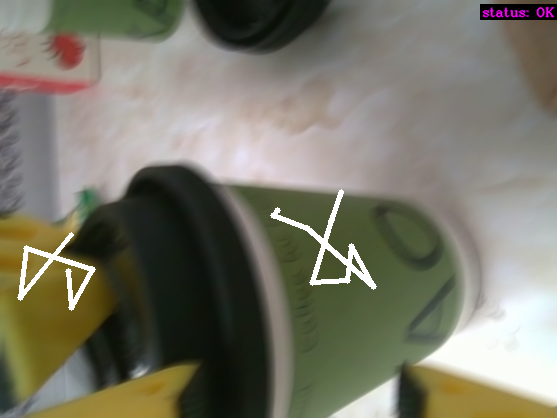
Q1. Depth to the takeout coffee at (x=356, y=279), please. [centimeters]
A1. Approximately 12.1 cm

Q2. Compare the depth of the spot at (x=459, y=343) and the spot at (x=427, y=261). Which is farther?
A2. The spot at (x=459, y=343)

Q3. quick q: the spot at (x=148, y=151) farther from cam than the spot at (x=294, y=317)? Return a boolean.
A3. True

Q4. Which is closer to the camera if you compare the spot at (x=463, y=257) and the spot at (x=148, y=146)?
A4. The spot at (x=463, y=257)

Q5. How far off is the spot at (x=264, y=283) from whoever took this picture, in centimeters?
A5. Approximately 10.2 cm

